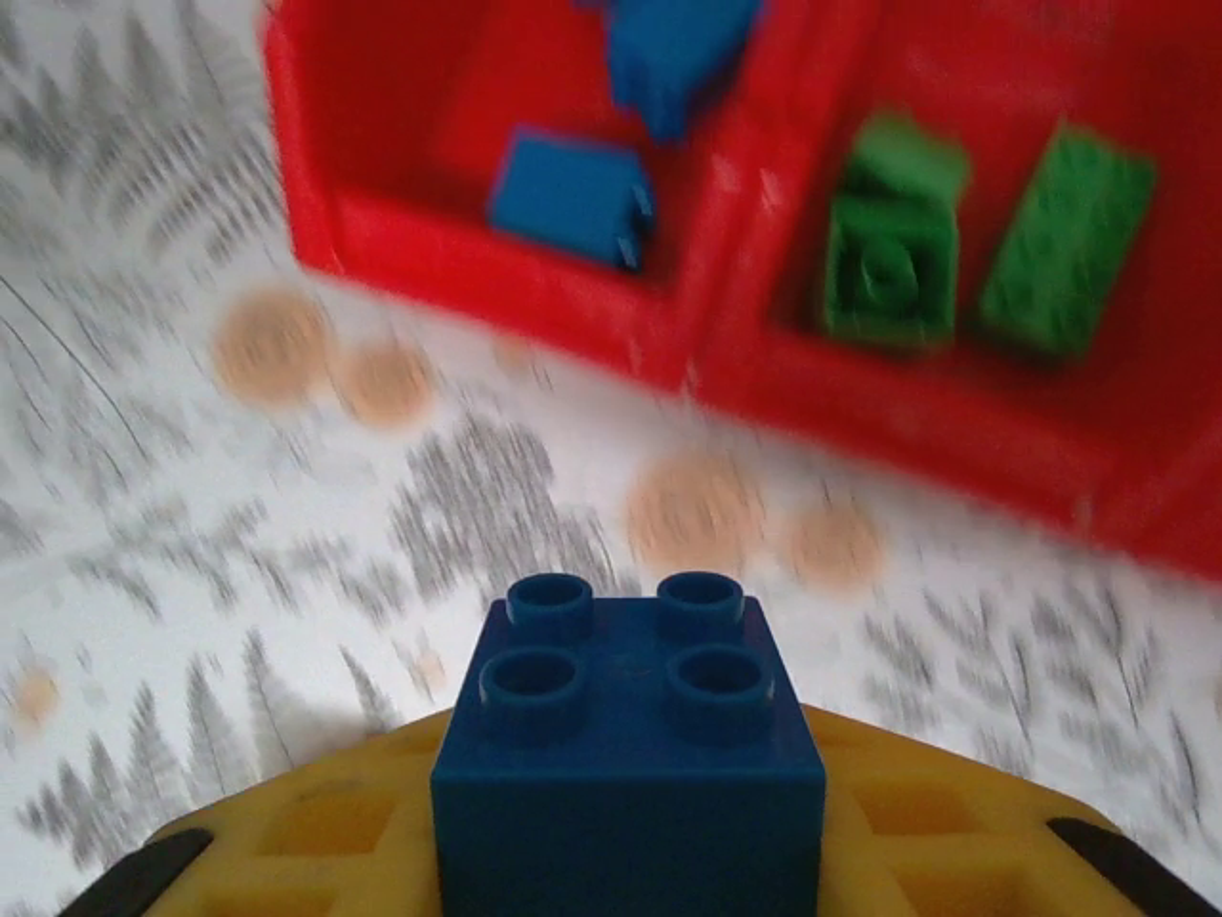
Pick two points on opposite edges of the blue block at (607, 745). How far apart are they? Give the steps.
Actual span ≈ 3.4 cm
Opposite edges: (442, 745), (814, 745)
Span in pixels = 814 − 442 = 372 px
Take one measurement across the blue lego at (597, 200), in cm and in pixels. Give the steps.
Actual span ≈ 4.5 cm
Opposite edges: (503, 171), (655, 218)
Span in pixels = √((655 − 503)² + (218 − 171)²) = 159 px
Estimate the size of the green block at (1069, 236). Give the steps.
Actual span ≈ 6.4 cm
Opposite edges: (1024, 346), (1109, 143)
Span in pixels = √((1109 − 1024)² + (346 − 143)²) = 220 px
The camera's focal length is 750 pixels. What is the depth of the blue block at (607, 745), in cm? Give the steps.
Distance = focal length × actual span / span in pixels = 750 × 3.4 / 372 = 6.9 cm
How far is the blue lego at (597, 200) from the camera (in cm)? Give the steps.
Distance = focal length × actual span / span in pixels = 750 × 4.5 / 159 = 21.2 cm
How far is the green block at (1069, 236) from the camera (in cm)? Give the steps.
Distance = focal length × actual span / span in pixels = 750 × 6.4 / 220 = 21.8 cm
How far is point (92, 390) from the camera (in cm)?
24.5
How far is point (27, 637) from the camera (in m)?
0.233
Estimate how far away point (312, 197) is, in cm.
19.7
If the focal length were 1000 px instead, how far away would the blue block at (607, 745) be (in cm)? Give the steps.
Distance = focal length × actual span / span in pixels = 1000 × 3.4 / 372 = 9.1 cm
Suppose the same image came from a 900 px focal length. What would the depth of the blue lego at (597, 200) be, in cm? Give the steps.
Distance = focal length × actual span / span in pixels = 900 × 4.5 / 159 = 25.5 cm
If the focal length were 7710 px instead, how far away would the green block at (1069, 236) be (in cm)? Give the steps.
Distance = focal length × actual span / span in pixels = 7710 × 6.4 / 220 = 224.3 cm
